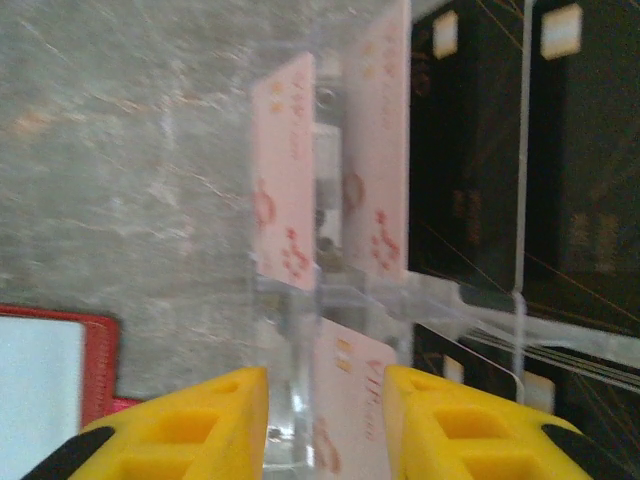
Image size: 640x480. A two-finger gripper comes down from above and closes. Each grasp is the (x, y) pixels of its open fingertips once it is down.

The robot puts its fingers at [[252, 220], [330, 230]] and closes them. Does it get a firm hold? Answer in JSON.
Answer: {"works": true}

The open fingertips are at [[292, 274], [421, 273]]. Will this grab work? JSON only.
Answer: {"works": false, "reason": "blocked"}

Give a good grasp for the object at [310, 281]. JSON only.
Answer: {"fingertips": [[239, 178], [336, 178]]}

